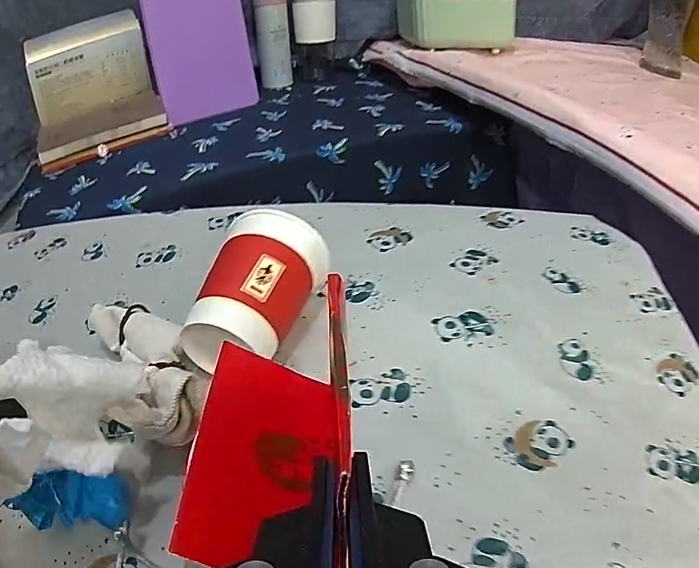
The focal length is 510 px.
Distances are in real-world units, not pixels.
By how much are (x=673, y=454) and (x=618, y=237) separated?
23.6 cm

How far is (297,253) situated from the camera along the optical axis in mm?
294

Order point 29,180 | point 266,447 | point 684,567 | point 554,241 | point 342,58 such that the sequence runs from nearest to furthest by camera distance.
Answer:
point 266,447, point 684,567, point 554,241, point 29,180, point 342,58

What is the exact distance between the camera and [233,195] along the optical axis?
0.616 metres

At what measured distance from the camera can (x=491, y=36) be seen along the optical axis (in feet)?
2.665

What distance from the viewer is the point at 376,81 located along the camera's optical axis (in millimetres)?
918

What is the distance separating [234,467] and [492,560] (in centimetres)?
13.1

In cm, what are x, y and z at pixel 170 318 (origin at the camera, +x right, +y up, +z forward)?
(-12.1, -2.2, 33.6)

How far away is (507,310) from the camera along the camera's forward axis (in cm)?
32.3

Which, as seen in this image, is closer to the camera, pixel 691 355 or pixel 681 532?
pixel 681 532

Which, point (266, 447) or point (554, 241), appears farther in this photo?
point (554, 241)

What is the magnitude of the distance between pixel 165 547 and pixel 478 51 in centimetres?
88.6

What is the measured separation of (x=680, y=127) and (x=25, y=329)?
77.4cm

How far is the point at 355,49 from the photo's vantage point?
3.108ft

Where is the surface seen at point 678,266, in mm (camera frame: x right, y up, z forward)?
(416, 33, 559)

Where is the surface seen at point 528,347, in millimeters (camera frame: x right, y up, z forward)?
(107, -36, 295)

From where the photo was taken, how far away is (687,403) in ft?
0.828

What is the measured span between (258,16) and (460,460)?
0.856 metres

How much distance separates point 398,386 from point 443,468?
5.8 cm

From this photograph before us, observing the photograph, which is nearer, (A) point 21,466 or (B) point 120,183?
(A) point 21,466

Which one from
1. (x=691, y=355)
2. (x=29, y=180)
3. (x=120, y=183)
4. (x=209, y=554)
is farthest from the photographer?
(x=29, y=180)

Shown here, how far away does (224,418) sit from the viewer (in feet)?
0.441

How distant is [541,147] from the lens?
73.6 cm
